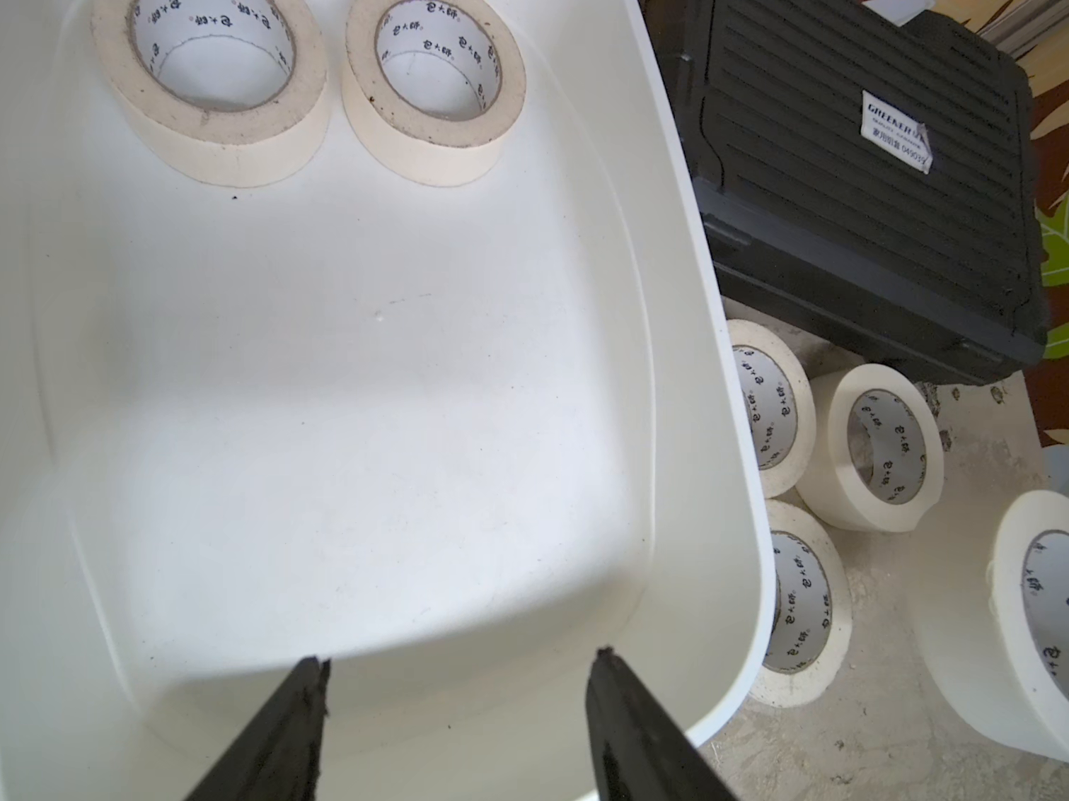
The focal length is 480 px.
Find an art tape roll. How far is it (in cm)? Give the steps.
Position in the image: (436, 83)
Edge pixels: (342, 93), (525, 93)
Span in pixels = 525 - 342 = 183 px
Physical span: about 11.4 cm
Distance = focal length * physical span / span in pixels = 480 * 11.4 / 183 = 29.9 cm
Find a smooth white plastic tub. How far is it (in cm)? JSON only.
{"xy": [347, 413], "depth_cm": 27.7}
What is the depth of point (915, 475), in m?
0.363
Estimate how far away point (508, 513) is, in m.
0.294
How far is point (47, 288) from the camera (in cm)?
21.0
